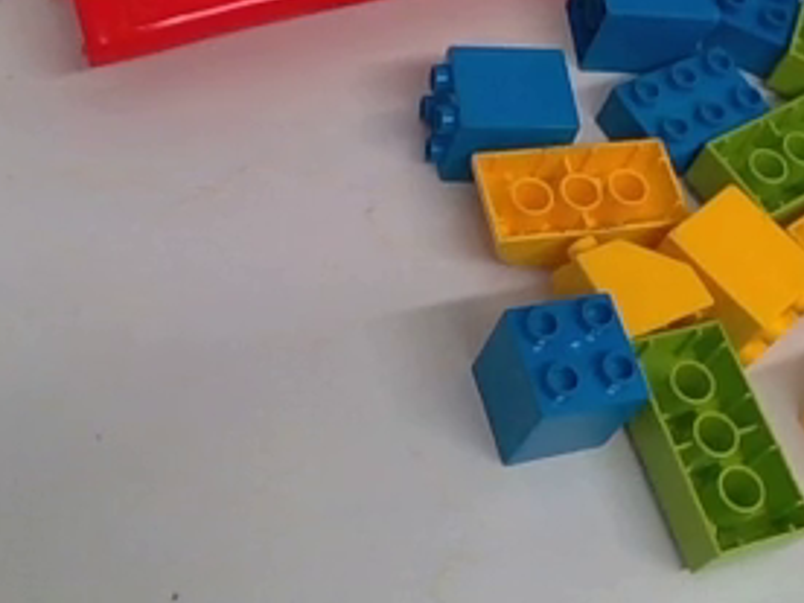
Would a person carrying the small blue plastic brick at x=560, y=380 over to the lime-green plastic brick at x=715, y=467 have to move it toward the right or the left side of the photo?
right
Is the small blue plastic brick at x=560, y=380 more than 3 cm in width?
Yep
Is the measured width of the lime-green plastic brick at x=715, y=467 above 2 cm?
Yep
